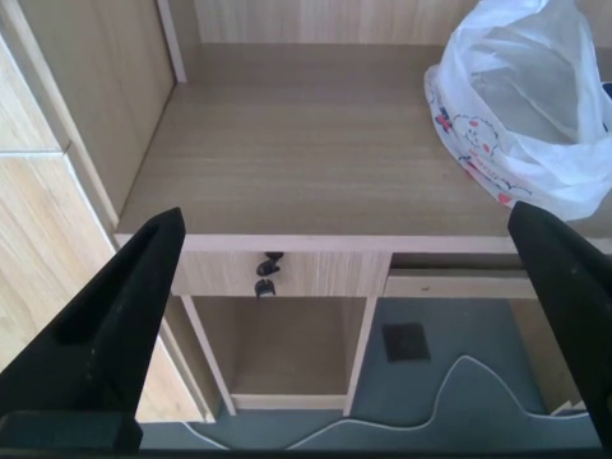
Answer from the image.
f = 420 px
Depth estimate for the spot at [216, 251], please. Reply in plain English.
The depth of the spot at [216, 251] is 47.4 centimeters.
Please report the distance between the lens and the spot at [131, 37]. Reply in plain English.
The z-distance from the camera to the spot at [131, 37] is 48.4 centimeters.
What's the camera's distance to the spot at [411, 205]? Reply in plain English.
In camera coordinates, the spot at [411, 205] has a depth of 47.8 centimeters.
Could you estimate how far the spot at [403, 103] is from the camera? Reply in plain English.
The depth of the spot at [403, 103] is 60.9 centimeters.
